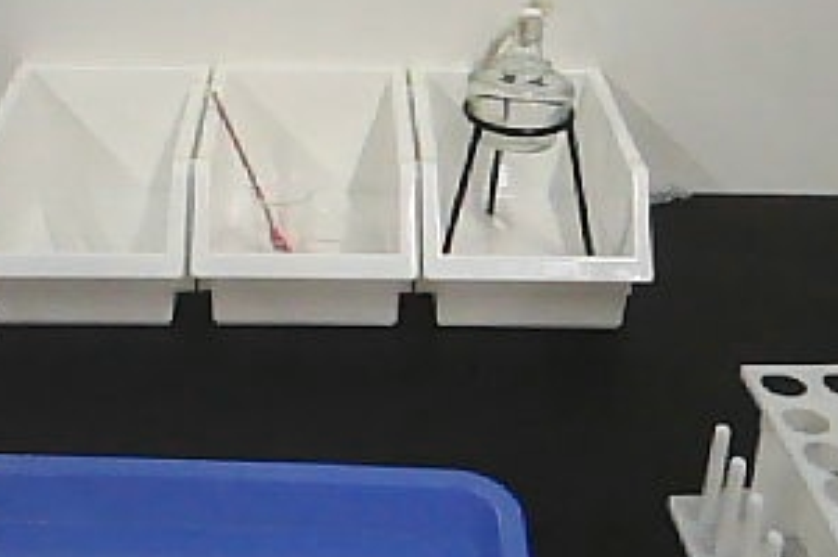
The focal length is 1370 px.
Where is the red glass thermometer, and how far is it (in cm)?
(279, 238), 103.9 cm
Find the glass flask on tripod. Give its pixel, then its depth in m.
(522, 98), 1.005 m
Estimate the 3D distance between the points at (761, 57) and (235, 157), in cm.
43.0
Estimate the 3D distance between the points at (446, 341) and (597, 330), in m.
0.104
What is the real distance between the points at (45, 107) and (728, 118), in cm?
55.3
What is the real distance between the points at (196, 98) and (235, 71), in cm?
4.1
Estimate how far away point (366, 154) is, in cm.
112.3
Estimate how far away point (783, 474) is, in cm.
74.7
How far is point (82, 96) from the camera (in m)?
1.102
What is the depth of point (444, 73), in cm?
109.8
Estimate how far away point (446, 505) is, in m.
0.766
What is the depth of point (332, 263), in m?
0.925
